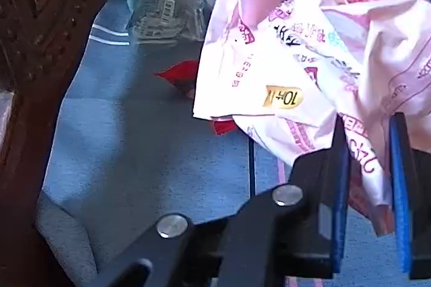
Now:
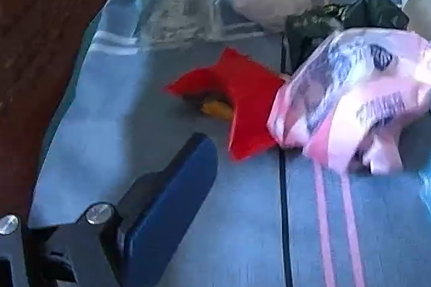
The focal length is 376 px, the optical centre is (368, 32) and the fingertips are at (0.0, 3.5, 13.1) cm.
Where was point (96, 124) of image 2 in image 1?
[91, 101]
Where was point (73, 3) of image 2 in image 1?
out of view
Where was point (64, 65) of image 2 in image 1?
[76, 48]
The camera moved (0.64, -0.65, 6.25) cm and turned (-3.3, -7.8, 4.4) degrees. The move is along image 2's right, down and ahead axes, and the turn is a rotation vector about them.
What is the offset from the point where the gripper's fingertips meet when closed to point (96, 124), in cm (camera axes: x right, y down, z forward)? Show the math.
Same point in image 1: (91, 101)
Lens distortion: significant, but it mostly cancels in the depth
Without the rotation = (91, 101) rotated by (3.3, 7.8, -4.4) degrees = (170, 91)
Disparity in x = 170 - 96 = 74 px
Pixels from centre = 170 - 368 = -198 px
Depth = (focal length × move right - pixels from centre × move ahead) / disparity = (376 × 0.64 - (-198) × 6.25) / 74 = (240.64 - (-1237.5)) / 74 = 1478.14 / 74 = 20.0 cm
Right of the camera ≈ -18.4 cm
Down from the camera ≈ 6.2 cm
From the fingertips = (right, down, depth) - fingertips = (-18.4, 6.2, 20.0) - (0.0, 3.5, 13.1) = (-18.4, 2.7, 6.9) cm
Between the fingers? no
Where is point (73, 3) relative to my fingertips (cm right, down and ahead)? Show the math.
Same point in image 1: out of view, so can't triangulate
Depth by eye ≈ 18.4 cm
Right of the camera ≈ -18.8 cm
Down from the camera ≈ -1.8 cm
From the fingertips = (right, down, depth) - fingertips = (-18.8, -1.8, 18.4) - (0.0, 3.5, 13.1) = (-18.8, -5.3, 5.3) cm
Between the fingers? no
